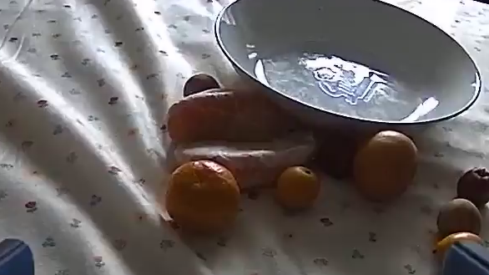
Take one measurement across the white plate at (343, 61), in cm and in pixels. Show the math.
True span: about 20.3 cm
Edges: (216, 37), (479, 86)
Span in the image = sqrt((479 - 216)^2 + (86 - 37)^2) = 268 px
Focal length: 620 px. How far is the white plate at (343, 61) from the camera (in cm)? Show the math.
Distance = focal length * true span / span in the image = 620 * 20.3 / 268 = 47.0 cm
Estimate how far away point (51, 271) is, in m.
0.297
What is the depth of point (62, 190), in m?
0.347
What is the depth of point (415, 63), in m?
0.506
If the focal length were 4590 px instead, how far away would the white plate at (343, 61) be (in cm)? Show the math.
Distance = focal length * true span / span in the image = 4590 * 20.3 / 268 = 347.7 cm
